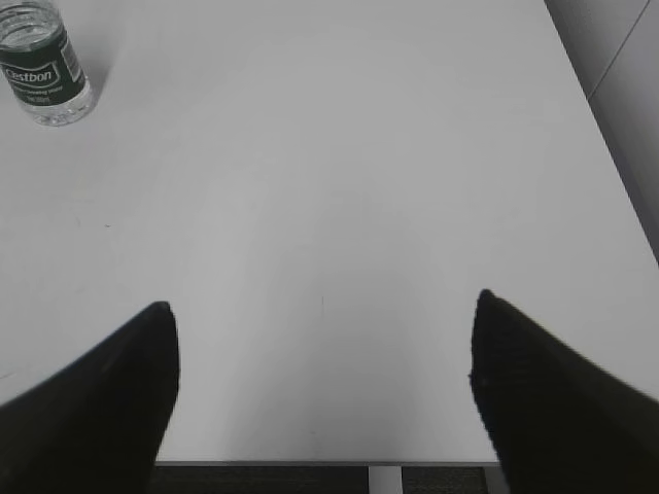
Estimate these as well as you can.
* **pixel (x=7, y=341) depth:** 330 mm
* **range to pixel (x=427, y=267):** 385 mm
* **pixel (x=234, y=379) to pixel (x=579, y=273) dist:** 269 mm
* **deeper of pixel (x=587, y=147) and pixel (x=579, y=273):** Pixel (x=587, y=147)
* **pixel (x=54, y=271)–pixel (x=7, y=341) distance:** 54 mm
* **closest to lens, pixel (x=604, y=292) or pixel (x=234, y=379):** Pixel (x=234, y=379)
